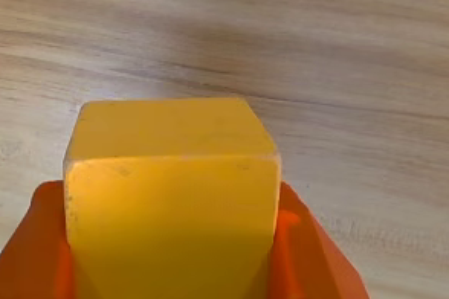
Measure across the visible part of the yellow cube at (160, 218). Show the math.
Physical span ≈ 4.1 cm
Opposite edges: (66, 218), (275, 218)
Apparent span = 275 - 66 = 209 px
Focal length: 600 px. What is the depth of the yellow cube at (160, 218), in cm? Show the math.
Distance = focal length * physical span / apparent span = 600 * 4.1 / 209 = 11.8 cm
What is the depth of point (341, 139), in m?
0.256
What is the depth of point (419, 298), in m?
0.270
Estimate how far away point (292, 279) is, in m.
0.108
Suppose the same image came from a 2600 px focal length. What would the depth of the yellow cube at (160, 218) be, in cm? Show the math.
Distance = focal length * physical span / apparent span = 2600 * 4.1 / 209 = 51.0 cm
